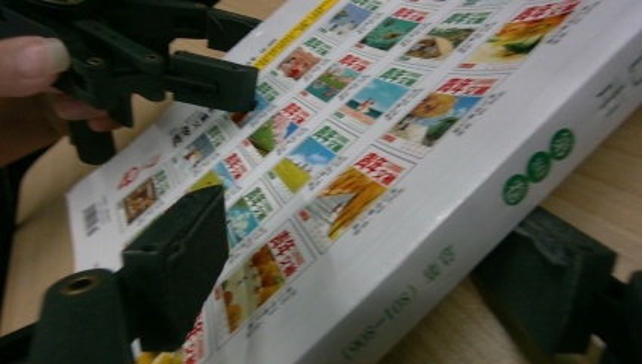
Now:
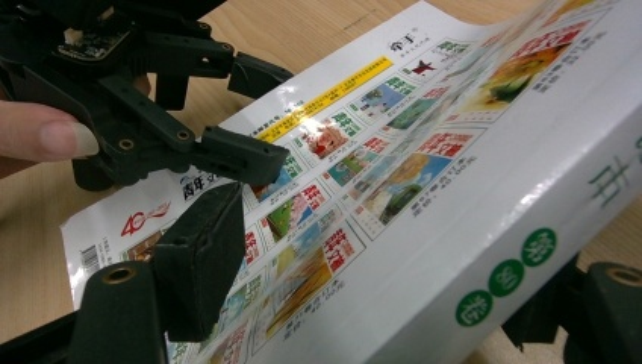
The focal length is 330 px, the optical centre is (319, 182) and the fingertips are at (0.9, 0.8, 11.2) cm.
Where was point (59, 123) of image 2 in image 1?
[34, 45]
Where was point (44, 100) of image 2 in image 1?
[23, 33]
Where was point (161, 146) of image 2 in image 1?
[133, 72]
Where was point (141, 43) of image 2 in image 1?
[118, 3]
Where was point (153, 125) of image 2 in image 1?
[123, 50]
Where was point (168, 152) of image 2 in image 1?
[141, 76]
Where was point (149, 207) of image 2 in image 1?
[142, 161]
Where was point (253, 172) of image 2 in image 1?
[227, 95]
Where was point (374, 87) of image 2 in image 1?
[341, 8]
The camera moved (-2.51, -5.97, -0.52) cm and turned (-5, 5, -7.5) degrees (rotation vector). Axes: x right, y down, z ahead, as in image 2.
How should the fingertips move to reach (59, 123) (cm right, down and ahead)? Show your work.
Same point in image 1: (34, 45)
Lens distortion: small
Corrected for the turn = (34, 45) rotated by (5, -5, 7.5) degrees = (-11, -48)
Disparity in y = -48 - 123 = -171 px
Pixels from centre = -48 - 182 = -230 px
Depth = (focal length * move down - pixels from centre * move ahead) / disparity = (330 * (-5.97) - (-230) * (-0.52)) / (-171) = (-1970.1 - 119.6) / (-171) = -2089.7 / (-171) = 12.2 cm
Right of the camera = (x - centre x) * depth / focal length = (59 - 319) * 12.2 / 330 = -9.6 cm
Down from the camera = (y - centre y) * depth / focal length = (123 - 182) * 12.2 / 330 = -2.2 cm
From the fingertips = (right, down, depth) - fingertips = (-9.6, -2.2, 12.2) - (0.9, 0.8, 11.2) = (-10.5, -3.0, 1.0) cm
Between the fingers? no
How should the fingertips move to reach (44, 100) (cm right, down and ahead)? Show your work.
Same point in image 1: (23, 33)
Lens distortion: small
Corrected for the turn = (23, 33) rotated by (5, -5, 7.5) degrees = (-24, -64)
Disparity in y = -64 - 100 = -164 px
Pixels from centre = -64 - 182 = -246 px
Depth = (focal length * move down - pixels from centre * move ahead) / disparity = (330 * (-5.97) - (-246) * (-0.52)) / (-164) = (-1970.1 - 127.92) / (-164) = -2098.02 / (-164) = 12.8 cm
Right of the camera = (x - centre x) * depth / focal length = (44 - 319) * 12.8 / 330 = -10.7 cm
Down from the camera = (y - centre y) * depth / focal length = (100 - 182) * 12.8 / 330 = -3.2 cm
From the fingertips = (right, down, depth) - fingertips = (-10.7, -3.2, 12.8) - (0.9, 0.8, 11.2) = (-11.6, -4.0, 1.6) cm
Between the fingers? no
